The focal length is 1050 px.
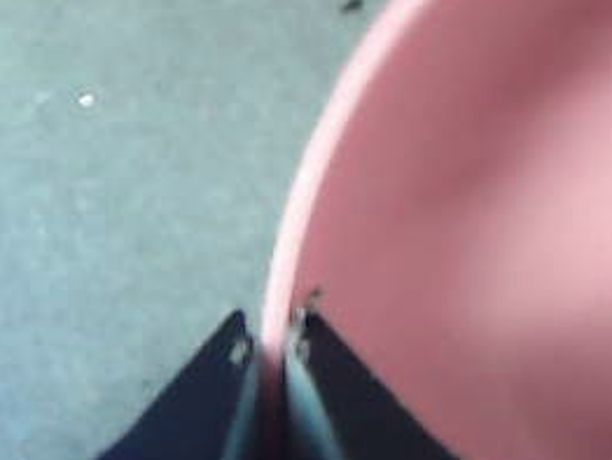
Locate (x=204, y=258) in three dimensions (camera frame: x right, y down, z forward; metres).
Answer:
(-0.021, 0.006, 0.222)

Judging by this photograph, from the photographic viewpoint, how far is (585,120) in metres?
0.169

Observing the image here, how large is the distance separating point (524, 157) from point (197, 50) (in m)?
0.086

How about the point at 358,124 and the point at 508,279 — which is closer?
the point at 358,124

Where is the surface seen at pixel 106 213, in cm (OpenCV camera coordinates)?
(-4.3, -0.3, 22.4)

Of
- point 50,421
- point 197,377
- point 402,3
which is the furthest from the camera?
point 50,421

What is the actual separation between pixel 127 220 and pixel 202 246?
0.017 m

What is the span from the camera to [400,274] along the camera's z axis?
161 mm

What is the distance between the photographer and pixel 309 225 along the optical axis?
5.17 inches

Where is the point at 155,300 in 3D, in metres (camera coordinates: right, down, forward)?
(-0.032, 0.015, 0.222)

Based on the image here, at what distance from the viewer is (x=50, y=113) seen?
0.745 ft

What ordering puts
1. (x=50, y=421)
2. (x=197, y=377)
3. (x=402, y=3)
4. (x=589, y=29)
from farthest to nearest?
1. (x=50, y=421)
2. (x=589, y=29)
3. (x=402, y=3)
4. (x=197, y=377)

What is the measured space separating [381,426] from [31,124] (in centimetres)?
14.8

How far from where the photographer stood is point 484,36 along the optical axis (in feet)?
0.490

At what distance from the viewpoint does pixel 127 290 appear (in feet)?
0.731

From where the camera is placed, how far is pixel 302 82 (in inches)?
8.83

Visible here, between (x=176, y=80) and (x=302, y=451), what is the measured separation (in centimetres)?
13.1

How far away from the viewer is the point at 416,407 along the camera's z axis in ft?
0.527

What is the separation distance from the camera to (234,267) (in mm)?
222

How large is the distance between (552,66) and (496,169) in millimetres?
18

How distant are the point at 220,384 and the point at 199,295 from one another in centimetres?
11.3

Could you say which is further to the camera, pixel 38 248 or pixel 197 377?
pixel 38 248

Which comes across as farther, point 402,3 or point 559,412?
point 559,412
